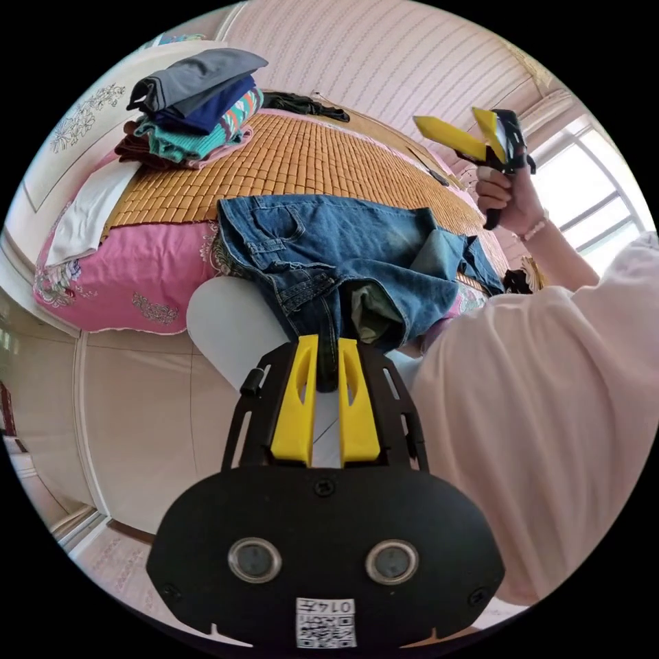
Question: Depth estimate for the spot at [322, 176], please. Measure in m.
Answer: About 0.467 m.

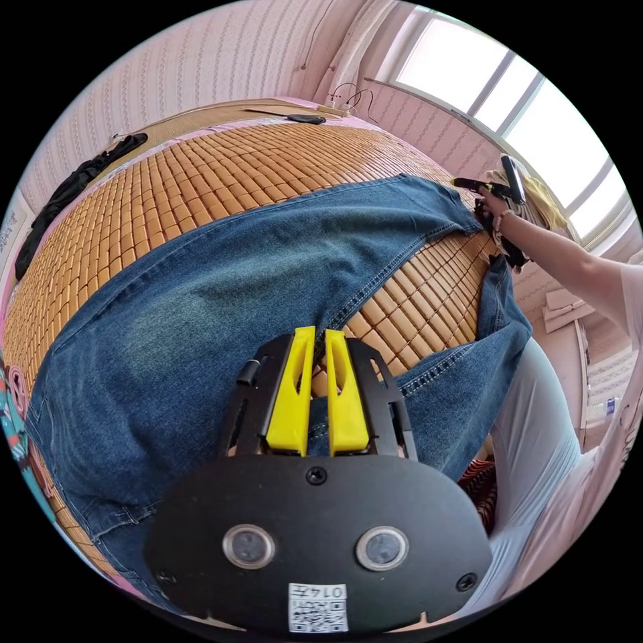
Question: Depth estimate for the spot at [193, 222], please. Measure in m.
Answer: About 0.205 m.

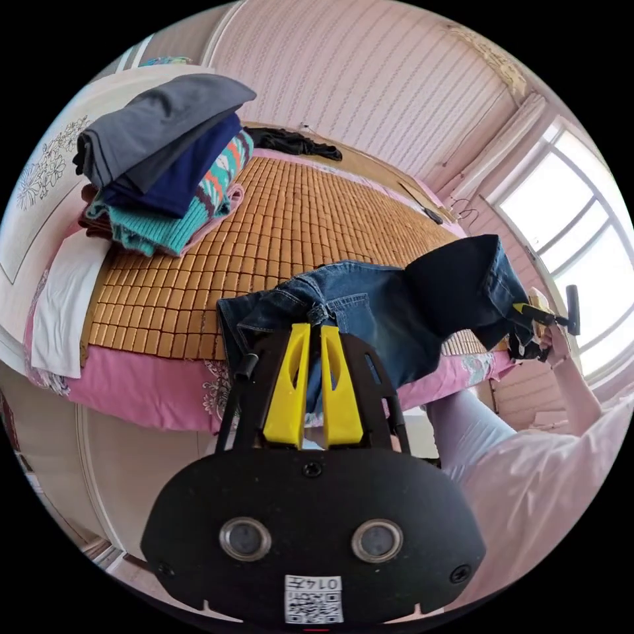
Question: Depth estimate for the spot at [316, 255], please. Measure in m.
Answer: About 0.442 m.

